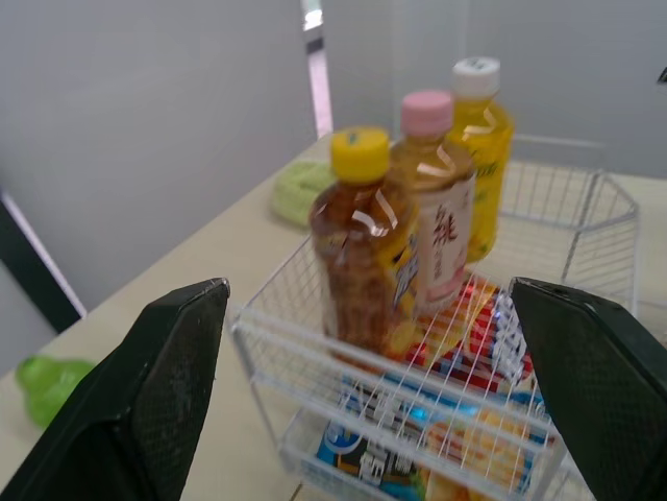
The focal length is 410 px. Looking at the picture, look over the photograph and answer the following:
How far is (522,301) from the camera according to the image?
3.80 inches

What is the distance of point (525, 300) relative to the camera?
0.313 ft

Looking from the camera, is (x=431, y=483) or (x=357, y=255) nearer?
(x=357, y=255)

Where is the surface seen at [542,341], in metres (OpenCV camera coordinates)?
(0.045, 0.020, 0.088)

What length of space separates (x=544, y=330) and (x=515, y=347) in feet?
0.859

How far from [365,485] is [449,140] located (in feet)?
0.848

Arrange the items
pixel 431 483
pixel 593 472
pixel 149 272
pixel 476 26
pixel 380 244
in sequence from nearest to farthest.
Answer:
pixel 593 472
pixel 380 244
pixel 431 483
pixel 149 272
pixel 476 26

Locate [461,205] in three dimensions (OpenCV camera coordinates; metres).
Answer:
(0.079, -0.028, 0.257)

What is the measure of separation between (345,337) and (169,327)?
0.195 m

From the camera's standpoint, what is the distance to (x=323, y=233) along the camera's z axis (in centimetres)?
21.6

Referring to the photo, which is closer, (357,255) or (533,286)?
(533,286)

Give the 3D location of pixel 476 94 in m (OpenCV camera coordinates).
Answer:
(0.093, -0.102, 0.268)

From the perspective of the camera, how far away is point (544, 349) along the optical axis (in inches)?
3.43

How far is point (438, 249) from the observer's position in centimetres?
27.4

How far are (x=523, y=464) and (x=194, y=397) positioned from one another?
283 millimetres

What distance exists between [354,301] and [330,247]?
37 mm

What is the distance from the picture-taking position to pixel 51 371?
39.8 centimetres

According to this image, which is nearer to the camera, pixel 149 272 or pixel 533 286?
pixel 533 286

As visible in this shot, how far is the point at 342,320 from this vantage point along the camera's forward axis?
0.813 feet

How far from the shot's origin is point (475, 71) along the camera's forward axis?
26.7 centimetres

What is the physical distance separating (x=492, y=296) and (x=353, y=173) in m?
0.212

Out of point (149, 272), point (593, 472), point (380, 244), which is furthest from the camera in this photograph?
point (149, 272)

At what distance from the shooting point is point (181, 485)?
2.78 inches
